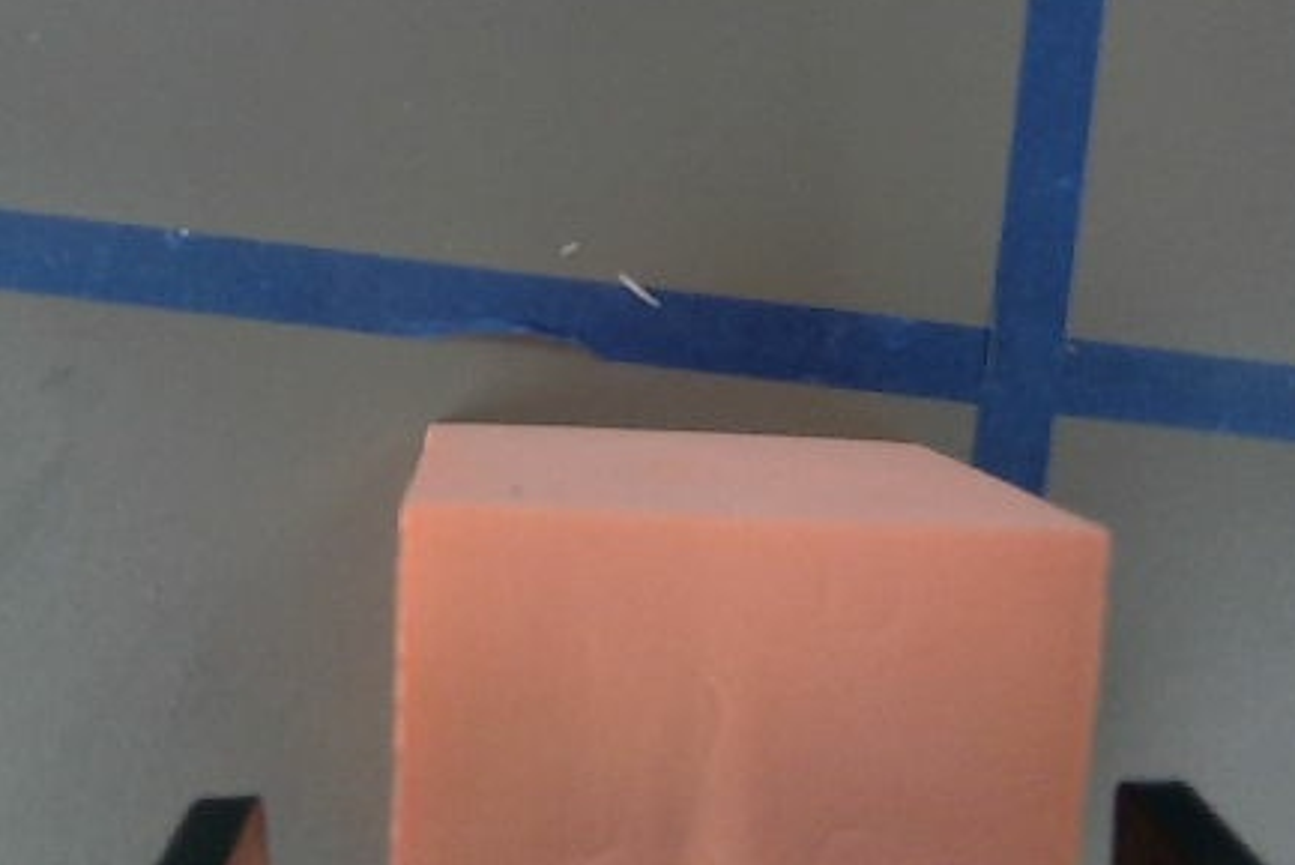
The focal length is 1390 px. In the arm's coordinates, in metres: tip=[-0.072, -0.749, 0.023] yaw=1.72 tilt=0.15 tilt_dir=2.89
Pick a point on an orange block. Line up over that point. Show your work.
Orange block: at (746, 698)
Spot straight below the gripper: (681, 822)
Offset right in the image ≈ 0.001 m
Offset up in the image ≈ 0.025 m
Image right, in the arm's axes = (cos(yaw), sin(yaw)) = (cos(1.72), sin(1.72)) = (-0.149, 0.989)
Image up, in the arm's axes = (-sin(yaw), cos(yaw)) = (-0.989, -0.149)
Move = offset right × image right + offset up × image up = 0.001 × (-0.149, 0.989) + 0.025 × (-0.989, -0.149) = (-0.025, -0.003) m
Target = tip + move = (-0.072, -0.749) + (-0.025, -0.003) = (-0.097, -0.752) m
Length of the move = √((-0.025)² + (-0.003)²) = 0.025 m
Already lined up (within 0.02 m)? 0.025 ≥ 0.02, so no
